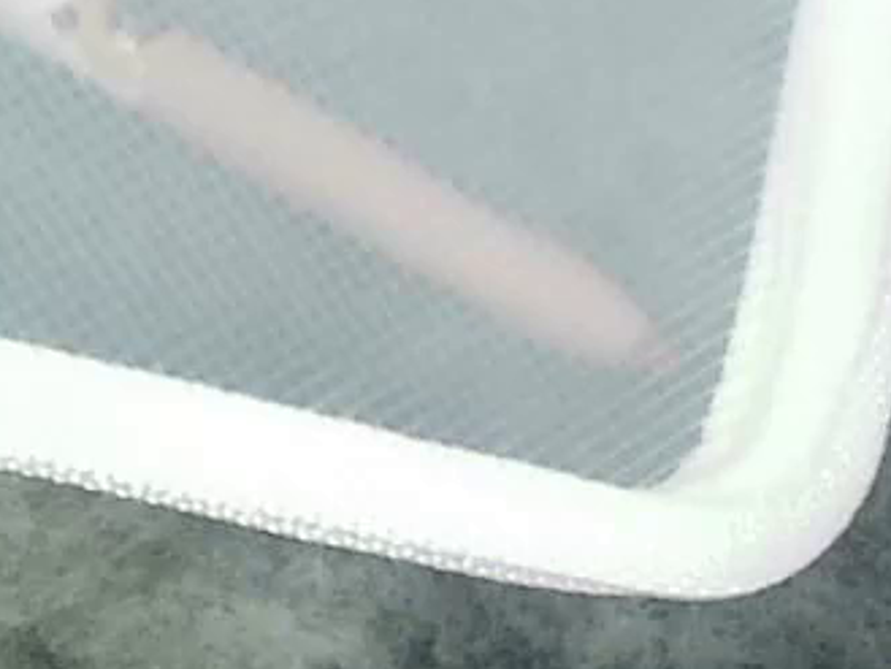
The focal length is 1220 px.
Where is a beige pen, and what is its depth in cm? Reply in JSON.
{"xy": [283, 131], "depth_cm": 14.6}
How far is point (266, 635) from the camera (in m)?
0.140
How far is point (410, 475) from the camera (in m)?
0.120
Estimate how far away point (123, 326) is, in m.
0.143
